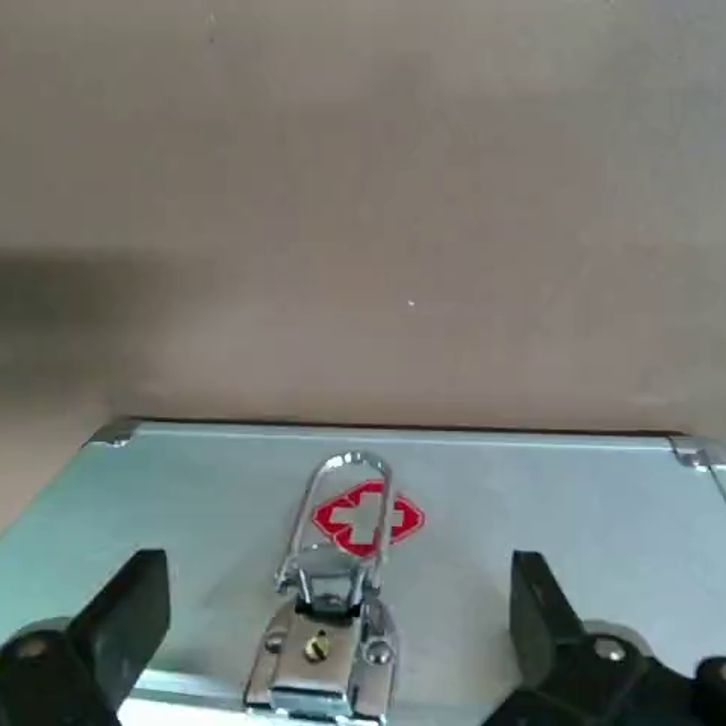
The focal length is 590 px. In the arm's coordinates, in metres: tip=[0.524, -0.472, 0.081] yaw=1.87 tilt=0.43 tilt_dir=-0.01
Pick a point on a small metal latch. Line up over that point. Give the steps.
Small metal latch: at (330, 643)
Spot straight below the gripper: (343, 561)
Gap right in the picture ≈ 0.002 m
Gap up in the picture ≈ 0.004 m
Picture right, in the arm's axes = (cos(yaw), sin(yaw)) = (cos(1.87), sin(1.87)) = (-0.295, 0.956)
Picture up, in the arm's axes = (-sin(yaw), cos(yaw)) = (-0.956, -0.295)
Move = gap right × picture right + gap up × picture up = 0.002 × (-0.295, 0.956) + 0.004 × (-0.956, -0.295) = (-0.004, 0.001) m
Goal = tip + move = (0.524, -0.472) + (-0.004, 0.001) = (0.520, -0.471) m
Distance to move = √((-0.004)² + 0.001²) = 0.004 m
Lined up before moving (within 0.02 m)? 0.004 < 0.02, so yes
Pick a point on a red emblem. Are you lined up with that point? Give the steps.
Red emblem: at (336, 518)
Spot straight below the gripper: (343, 561)
Gap right in the picture ≈ -0.006 m
Gap up in the picture ≈ -0.007 m (as if seen from straight overhead; perspective puts the point's pixel above the landing spot)
Picture right, in the arm's axes = (cos(yaw), sin(yaw)) = (cos(1.87), sin(1.87)) = (-0.295, 0.956)
Picture up, in the arm's axes = (-sin(yaw), cos(yaw)) = (-0.956, -0.295)
Move = gap right × picture right + gap up × picture up = -0.006 × (-0.295, 0.956) + (-0.007) × (-0.956, -0.295) = (0.008, -0.004) m
Goal = tip + move = (0.524, -0.472) + (0.008, -0.004) = (0.532, -0.476) m
Distance to move = √(0.008² + (-0.004)²) = 0.009 m
Lined up (within 0.02 m)? 0.009 < 0.02, so yes
